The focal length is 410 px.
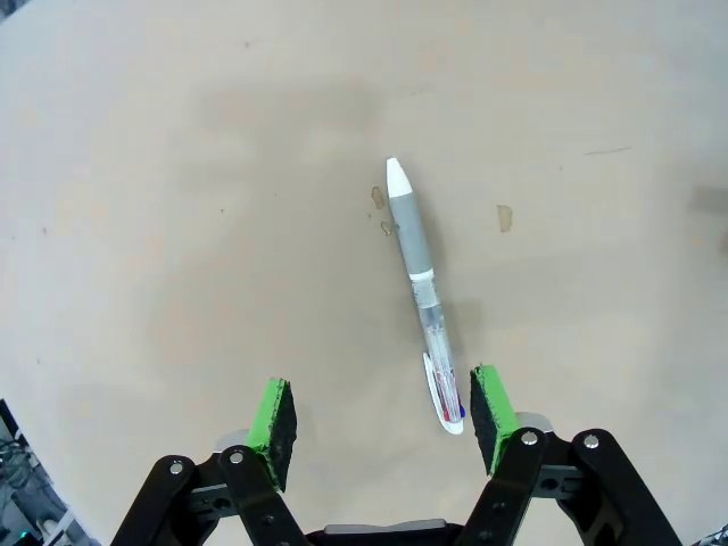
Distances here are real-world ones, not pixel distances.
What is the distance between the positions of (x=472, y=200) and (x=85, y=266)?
0.204 metres

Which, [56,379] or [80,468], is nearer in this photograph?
[56,379]

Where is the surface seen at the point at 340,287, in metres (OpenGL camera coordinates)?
(-0.010, -0.004, -0.191)

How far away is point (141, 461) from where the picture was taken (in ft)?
0.763

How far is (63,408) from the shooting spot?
22.4cm

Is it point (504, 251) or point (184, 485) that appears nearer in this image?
point (184, 485)

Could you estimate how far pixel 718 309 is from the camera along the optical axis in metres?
0.190

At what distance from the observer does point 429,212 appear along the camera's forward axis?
18.0 cm

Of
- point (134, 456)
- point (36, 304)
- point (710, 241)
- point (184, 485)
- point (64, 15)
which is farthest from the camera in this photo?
point (134, 456)

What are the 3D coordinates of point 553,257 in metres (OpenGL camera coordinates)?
(0.092, 0.010, -0.185)

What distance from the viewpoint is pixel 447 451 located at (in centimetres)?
21.9

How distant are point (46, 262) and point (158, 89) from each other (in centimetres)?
12.3

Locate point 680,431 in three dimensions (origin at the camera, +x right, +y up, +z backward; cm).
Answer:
(22.8, -11.0, -21.8)

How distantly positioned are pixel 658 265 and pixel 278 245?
0.654 ft

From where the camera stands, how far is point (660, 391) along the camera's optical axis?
0.207 m

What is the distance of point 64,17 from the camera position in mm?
149

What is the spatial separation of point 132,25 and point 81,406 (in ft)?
0.769

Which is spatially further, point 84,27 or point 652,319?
point 652,319

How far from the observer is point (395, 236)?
0.603 ft

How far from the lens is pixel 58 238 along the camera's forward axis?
187 millimetres

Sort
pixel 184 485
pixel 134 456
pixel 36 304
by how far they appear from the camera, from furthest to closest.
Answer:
pixel 134 456
pixel 36 304
pixel 184 485

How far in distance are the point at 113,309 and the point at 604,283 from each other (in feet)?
0.864

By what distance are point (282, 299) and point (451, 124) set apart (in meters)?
0.112
